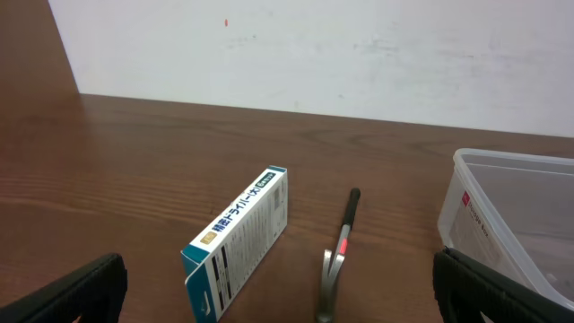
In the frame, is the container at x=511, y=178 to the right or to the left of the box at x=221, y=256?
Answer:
Right.
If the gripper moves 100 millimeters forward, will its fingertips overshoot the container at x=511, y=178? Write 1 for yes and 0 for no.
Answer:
0
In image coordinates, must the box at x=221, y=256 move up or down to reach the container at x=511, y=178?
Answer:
Up.
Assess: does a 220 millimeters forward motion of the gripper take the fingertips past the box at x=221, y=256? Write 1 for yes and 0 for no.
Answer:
1
